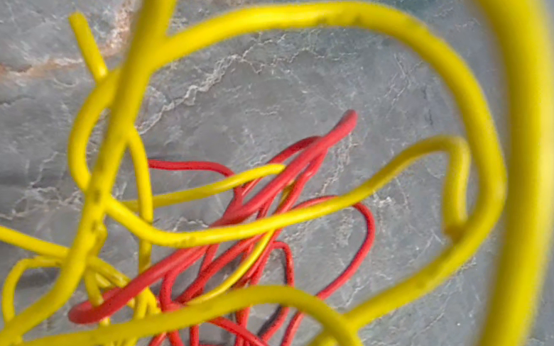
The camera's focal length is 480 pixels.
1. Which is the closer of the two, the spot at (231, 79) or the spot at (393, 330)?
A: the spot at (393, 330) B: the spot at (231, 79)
B
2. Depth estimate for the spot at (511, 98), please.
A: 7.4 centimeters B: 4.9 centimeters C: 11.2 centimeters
B
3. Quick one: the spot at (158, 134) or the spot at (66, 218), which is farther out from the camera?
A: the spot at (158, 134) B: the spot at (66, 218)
A
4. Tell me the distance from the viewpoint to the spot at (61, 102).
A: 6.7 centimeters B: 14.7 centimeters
B
